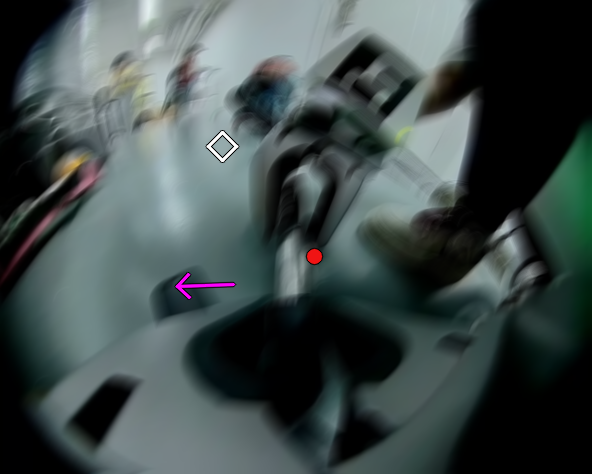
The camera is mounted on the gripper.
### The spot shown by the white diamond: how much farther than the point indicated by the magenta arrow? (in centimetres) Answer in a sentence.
From the camera, the spot shown by the white diamond is more distant than the point indicated by the magenta arrow by 32.3 centimetres.

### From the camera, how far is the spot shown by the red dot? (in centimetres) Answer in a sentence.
The estimated depth of the spot shown by the red dot from the camera is 18.9 centimetres.

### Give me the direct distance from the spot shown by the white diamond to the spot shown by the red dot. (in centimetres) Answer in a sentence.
The estimated distance from the spot shown by the red dot to the spot shown by the white diamond is 51.6 centimetres.

